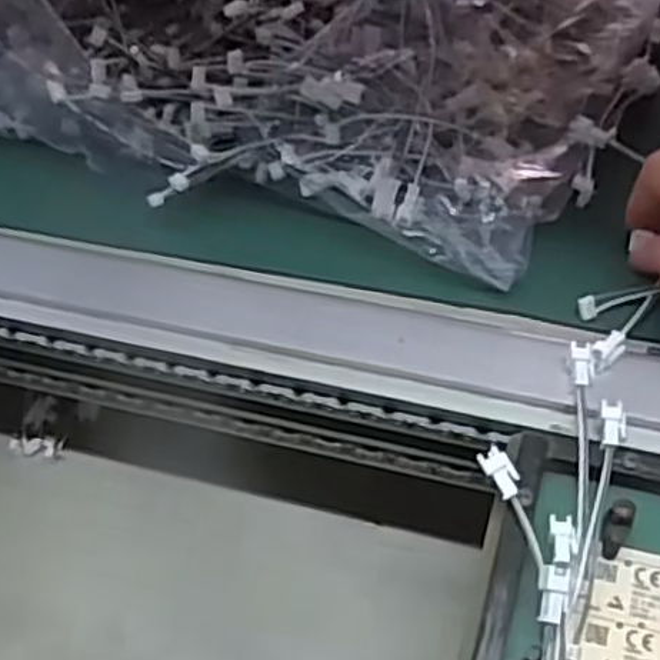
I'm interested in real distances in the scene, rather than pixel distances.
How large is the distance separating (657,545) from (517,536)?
52mm

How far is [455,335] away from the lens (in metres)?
0.37

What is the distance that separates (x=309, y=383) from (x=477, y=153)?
135 mm

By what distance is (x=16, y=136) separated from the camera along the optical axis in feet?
1.53

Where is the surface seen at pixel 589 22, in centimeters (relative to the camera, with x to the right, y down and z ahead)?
(13.3, -15.4, 47.7)

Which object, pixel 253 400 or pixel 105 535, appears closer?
pixel 253 400

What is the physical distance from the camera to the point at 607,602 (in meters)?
0.30

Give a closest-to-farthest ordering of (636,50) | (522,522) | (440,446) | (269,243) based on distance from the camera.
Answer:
(522,522)
(440,446)
(269,243)
(636,50)

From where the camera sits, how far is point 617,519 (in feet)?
1.02

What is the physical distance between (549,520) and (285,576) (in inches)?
6.07

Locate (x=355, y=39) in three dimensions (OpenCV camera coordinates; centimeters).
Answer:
(1.2, -13.3, 43.4)

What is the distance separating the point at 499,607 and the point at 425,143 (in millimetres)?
216

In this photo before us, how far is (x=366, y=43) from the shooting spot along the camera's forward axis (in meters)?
0.44

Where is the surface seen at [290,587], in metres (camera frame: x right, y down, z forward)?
(-0.019, 0.125, 0.414)

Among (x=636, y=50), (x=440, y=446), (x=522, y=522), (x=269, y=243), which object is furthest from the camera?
(x=636, y=50)

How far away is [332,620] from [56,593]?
0.14 metres

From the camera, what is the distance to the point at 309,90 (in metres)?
0.42

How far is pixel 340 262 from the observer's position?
1.376 feet

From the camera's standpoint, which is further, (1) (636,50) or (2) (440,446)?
(1) (636,50)

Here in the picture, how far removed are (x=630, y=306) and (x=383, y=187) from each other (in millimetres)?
122

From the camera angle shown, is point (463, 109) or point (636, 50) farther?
point (636, 50)

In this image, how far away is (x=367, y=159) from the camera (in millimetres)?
418

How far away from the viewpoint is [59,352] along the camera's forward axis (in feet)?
1.30
